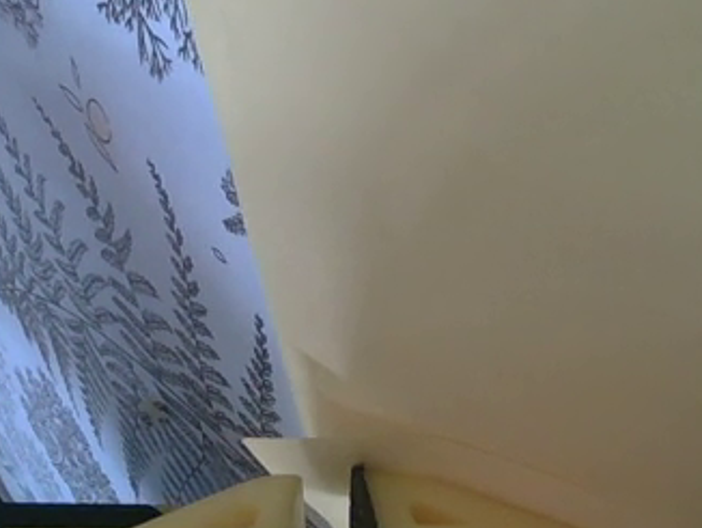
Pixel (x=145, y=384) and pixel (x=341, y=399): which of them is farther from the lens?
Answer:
pixel (x=145, y=384)
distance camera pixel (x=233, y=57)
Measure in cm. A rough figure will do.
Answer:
9 cm
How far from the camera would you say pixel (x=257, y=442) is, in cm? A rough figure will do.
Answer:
12 cm
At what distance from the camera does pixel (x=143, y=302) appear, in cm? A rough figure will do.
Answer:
15 cm
